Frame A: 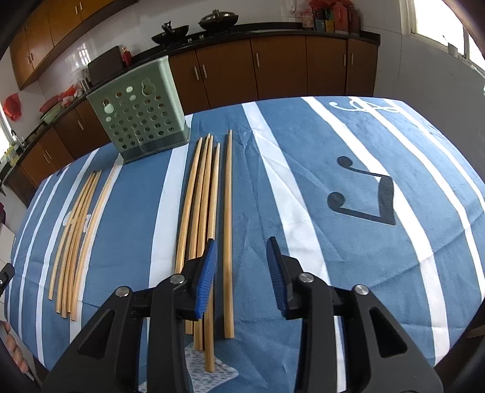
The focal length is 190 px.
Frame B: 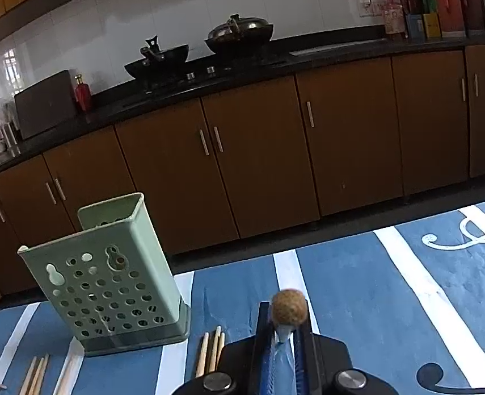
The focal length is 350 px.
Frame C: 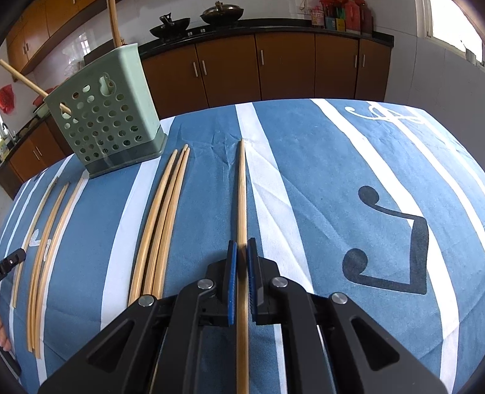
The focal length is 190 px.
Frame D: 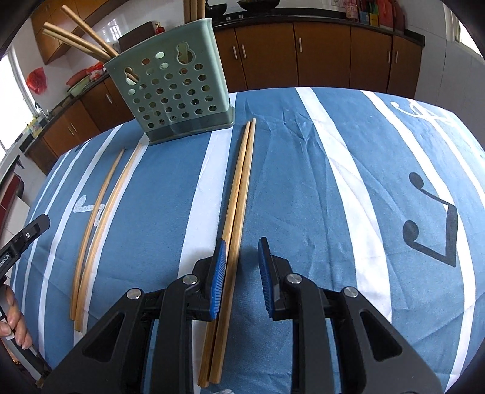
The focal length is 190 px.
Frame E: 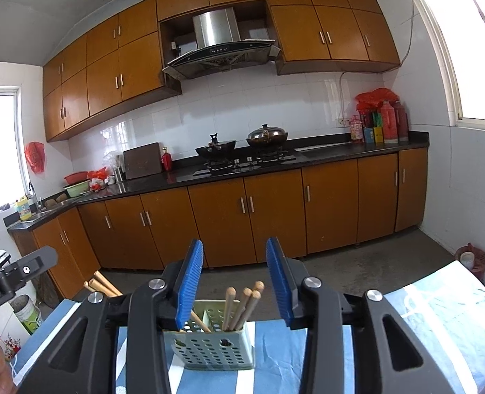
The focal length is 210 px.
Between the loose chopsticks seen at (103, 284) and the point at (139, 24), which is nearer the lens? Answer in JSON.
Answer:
{"value": "loose chopsticks seen at (103, 284)"}
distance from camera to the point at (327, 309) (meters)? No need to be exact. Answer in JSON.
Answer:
{"value_m": 0.07}
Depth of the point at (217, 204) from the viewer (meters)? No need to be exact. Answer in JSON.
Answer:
{"value_m": 1.42}
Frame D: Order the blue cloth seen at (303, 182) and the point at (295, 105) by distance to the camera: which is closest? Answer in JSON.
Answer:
{"value": "blue cloth seen at (303, 182)"}
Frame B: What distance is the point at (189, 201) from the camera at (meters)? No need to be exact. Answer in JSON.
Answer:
{"value_m": 1.53}
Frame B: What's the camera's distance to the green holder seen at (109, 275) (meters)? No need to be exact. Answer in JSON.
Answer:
{"value_m": 0.30}
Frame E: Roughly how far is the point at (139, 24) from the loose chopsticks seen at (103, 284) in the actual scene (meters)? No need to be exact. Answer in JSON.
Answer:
{"value_m": 2.00}
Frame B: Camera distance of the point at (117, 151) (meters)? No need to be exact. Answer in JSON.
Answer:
{"value_m": 1.43}
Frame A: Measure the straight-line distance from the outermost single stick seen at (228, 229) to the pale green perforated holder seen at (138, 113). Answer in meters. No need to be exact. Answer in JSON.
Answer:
{"value_m": 0.22}
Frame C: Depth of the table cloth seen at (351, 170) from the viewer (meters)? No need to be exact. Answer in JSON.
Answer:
{"value_m": 0.17}
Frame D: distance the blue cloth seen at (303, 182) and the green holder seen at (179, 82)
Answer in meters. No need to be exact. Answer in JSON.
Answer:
{"value_m": 0.18}
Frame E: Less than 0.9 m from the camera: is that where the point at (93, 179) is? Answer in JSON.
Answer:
{"value": false}
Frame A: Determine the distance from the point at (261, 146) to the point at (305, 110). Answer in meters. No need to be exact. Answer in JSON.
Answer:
{"value_m": 0.15}
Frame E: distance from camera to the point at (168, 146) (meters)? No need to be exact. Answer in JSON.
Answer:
{"value_m": 1.89}
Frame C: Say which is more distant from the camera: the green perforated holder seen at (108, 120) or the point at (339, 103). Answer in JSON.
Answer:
{"value": "point at (339, 103)"}
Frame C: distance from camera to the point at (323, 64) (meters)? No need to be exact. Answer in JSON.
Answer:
{"value_m": 1.06}
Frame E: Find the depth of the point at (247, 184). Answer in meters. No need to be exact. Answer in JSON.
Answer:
{"value_m": 1.37}
